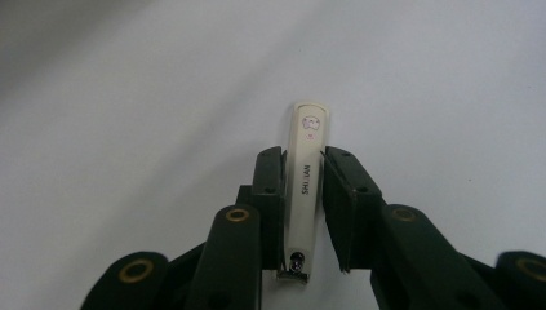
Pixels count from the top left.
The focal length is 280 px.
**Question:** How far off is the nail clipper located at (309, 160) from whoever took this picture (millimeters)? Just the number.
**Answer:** 94

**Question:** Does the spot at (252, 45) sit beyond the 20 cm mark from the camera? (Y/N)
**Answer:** N.

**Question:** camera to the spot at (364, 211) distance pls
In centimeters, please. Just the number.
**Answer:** 7.1

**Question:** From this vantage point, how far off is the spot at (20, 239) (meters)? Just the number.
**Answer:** 0.100

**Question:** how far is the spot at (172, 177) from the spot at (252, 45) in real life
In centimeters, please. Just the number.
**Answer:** 7.2

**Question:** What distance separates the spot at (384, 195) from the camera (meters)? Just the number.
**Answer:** 0.113

